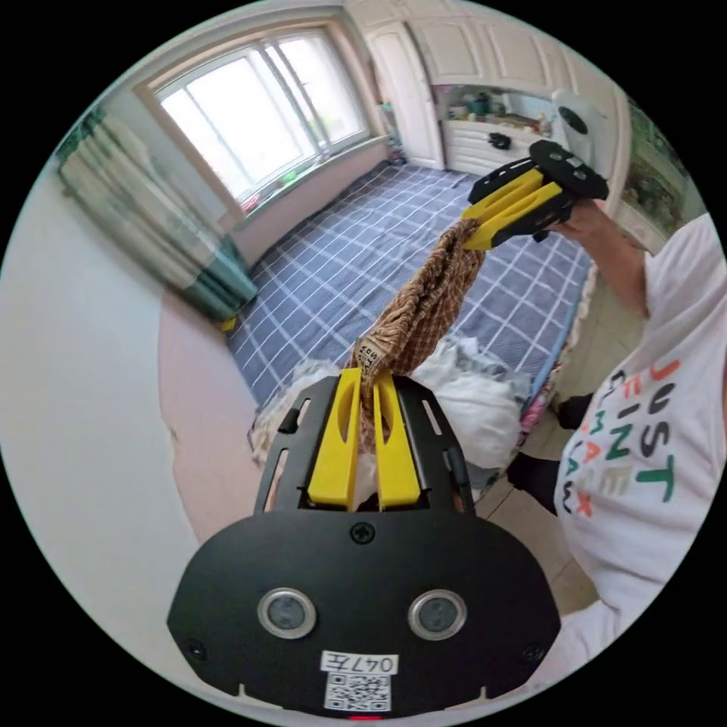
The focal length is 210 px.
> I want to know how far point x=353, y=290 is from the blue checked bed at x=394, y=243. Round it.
The distance is about 45cm.
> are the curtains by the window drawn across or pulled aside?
Pulled aside
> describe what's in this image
A fisheye view of a bedroom with a window, curtains and a bed, where a person in a white printed T-shirt is working with two black and yellow grippers.
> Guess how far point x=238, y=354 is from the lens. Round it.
It's roughly 130cm from the lens.
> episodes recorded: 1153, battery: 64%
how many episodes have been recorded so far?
1153 episodes have been recorded.
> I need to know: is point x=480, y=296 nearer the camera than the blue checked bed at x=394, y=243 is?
yes
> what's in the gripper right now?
It's holding a bunched-up brown checked cloth.
